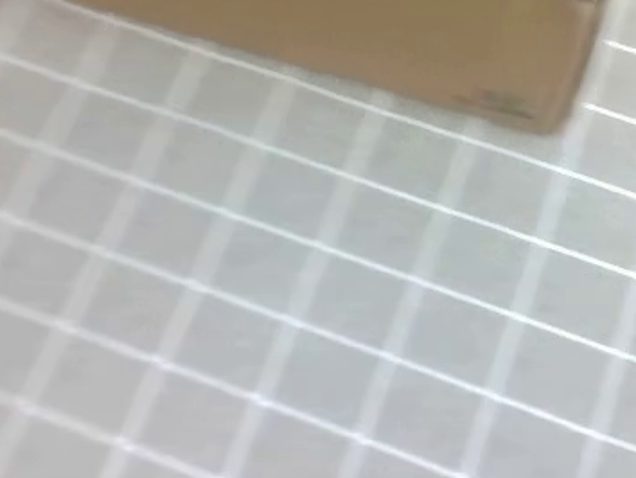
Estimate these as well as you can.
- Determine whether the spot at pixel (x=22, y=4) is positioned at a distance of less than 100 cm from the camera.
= Yes.
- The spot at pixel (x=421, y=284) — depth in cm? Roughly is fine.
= 51
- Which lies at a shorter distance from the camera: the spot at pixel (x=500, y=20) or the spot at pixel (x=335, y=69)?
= spot at pixel (x=500, y=20)
